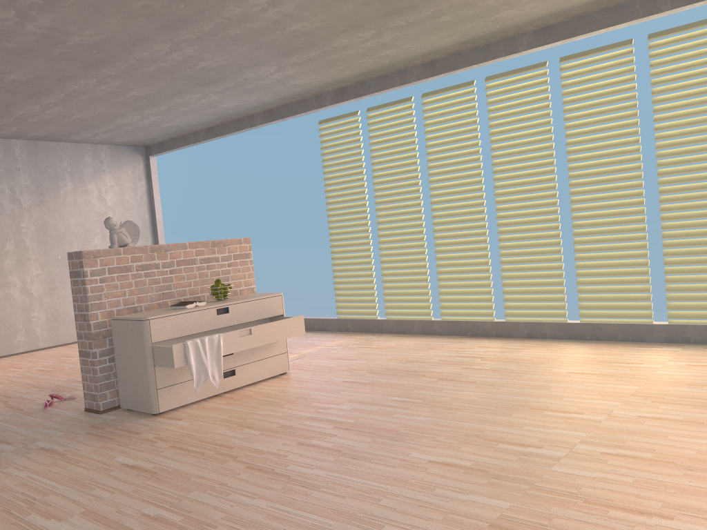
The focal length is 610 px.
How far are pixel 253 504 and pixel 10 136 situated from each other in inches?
245

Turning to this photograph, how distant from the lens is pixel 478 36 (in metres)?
4.85

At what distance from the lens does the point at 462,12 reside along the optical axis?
4.27m

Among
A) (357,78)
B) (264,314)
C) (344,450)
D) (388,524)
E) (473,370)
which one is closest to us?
(388,524)

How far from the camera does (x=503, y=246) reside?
521cm

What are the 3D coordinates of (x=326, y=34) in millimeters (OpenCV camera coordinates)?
(-194, -1684, 4479)

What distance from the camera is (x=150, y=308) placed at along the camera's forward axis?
4.25m

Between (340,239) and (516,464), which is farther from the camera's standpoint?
(340,239)

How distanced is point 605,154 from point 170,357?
3.43 meters

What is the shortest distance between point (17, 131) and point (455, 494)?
253 inches

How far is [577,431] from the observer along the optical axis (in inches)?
110

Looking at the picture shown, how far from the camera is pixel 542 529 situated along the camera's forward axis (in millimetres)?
1946

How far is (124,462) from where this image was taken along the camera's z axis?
2.97 metres

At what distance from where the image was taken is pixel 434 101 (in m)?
5.48

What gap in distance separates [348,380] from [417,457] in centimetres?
159

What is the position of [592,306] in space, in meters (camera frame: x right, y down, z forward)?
(1.87, 0.32, 4.79)

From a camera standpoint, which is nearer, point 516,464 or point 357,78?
point 516,464

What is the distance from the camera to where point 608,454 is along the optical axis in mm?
2499

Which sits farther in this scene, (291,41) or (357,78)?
(357,78)

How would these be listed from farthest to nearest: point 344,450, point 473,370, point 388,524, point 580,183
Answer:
point 580,183, point 473,370, point 344,450, point 388,524

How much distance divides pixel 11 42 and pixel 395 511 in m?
3.84

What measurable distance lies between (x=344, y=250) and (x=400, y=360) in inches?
75.3

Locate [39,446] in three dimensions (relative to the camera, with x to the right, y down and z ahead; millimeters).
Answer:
(-1717, 996, 3351)
